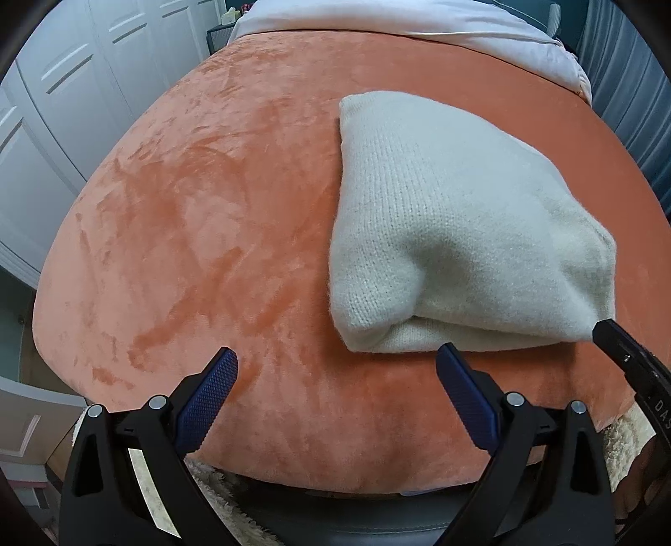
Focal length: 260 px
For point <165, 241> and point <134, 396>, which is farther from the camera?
Point <165, 241> is the more distant one.
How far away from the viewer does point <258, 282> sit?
Maybe 7.2 inches.
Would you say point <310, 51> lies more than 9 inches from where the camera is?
Yep.
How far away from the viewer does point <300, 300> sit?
That's 7.0 inches.
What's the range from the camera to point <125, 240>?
Point <125, 240> sits about 7.9 inches away.
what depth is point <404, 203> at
Maybe 4.6 inches.
